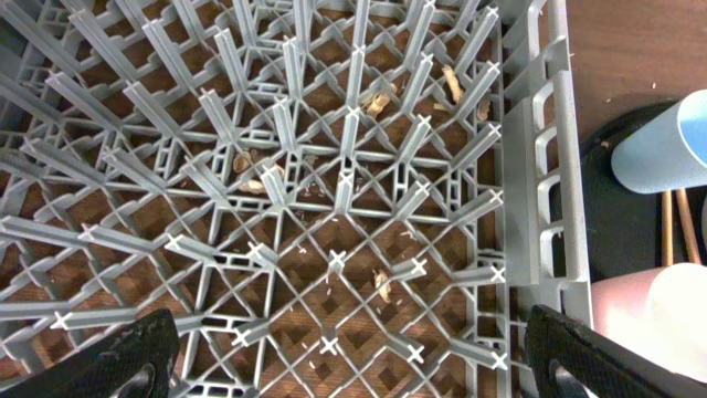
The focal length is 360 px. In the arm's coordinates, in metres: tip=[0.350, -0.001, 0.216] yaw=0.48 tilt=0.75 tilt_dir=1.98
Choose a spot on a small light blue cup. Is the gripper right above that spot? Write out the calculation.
Small light blue cup: pixel (658, 158)
Going straight down, the gripper lands at: (335, 313)
Gap right in the image ~ 0.273 m
Gap up in the image ~ 0.127 m
Image right, in the arm's axes = (cos(yaw), sin(yaw)) = (cos(0.48), sin(0.48)) = (0.887, 0.462)
Image up, in the arm's axes = (-sin(yaw), cos(yaw)) = (-0.462, 0.887)
Move = gap right * image right + gap up * image up = 0.273 * (0.887, 0.462) + 0.127 * (-0.462, 0.887) = (0.183, 0.239) m
Goal = tip + move = (0.350, -0.001) + (0.183, 0.239) = (0.533, 0.238) m
Distance to move = sqrt(0.183**2 + 0.239**2) = 0.301 m
Lined up (within 0.02 m)? 0.301 >= 0.02, so no
